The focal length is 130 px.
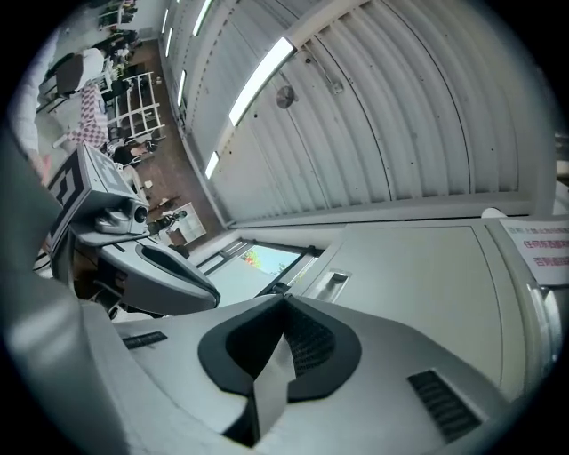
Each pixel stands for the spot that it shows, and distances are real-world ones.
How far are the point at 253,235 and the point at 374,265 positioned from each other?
2815 millimetres

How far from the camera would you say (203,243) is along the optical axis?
3793 millimetres

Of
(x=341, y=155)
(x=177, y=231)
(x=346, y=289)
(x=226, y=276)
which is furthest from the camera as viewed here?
(x=177, y=231)

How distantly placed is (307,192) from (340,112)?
0.980m

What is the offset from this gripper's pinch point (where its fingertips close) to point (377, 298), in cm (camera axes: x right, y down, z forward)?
(11.9, 3.3, 2.5)

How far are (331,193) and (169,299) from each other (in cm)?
158.2

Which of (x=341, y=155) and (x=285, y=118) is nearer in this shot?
(x=341, y=155)

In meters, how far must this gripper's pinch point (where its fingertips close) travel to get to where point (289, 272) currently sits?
1.340

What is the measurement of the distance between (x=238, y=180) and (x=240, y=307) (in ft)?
9.990

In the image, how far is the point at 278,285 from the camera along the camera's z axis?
1255mm

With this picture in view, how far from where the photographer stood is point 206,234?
387.3cm

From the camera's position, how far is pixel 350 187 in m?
1.277

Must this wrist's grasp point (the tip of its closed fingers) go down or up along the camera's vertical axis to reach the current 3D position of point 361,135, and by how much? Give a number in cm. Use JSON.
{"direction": "up", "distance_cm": 84.8}

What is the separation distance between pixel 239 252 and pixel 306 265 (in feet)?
5.982

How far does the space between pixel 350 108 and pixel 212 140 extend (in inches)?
115.70

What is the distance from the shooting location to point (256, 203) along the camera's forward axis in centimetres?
271.2

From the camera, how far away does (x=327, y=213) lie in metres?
1.451

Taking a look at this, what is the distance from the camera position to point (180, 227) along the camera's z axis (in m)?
3.378

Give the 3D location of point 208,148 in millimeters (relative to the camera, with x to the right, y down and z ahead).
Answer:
(-1934, -1978, 2863)

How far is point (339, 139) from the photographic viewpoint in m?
1.092

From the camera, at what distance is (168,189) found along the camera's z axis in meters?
3.196

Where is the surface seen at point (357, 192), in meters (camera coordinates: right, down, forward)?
(0.743, -0.349, 1.246)

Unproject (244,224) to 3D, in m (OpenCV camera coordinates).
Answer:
(-1.005, -0.057, 3.314)

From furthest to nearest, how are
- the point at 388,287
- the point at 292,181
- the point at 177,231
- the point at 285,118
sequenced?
the point at 177,231 → the point at 292,181 → the point at 285,118 → the point at 388,287

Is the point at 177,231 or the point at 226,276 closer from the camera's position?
the point at 226,276

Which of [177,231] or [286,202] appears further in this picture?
[177,231]

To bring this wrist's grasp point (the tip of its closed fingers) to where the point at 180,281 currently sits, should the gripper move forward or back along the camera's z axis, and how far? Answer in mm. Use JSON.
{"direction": "back", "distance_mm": 19}
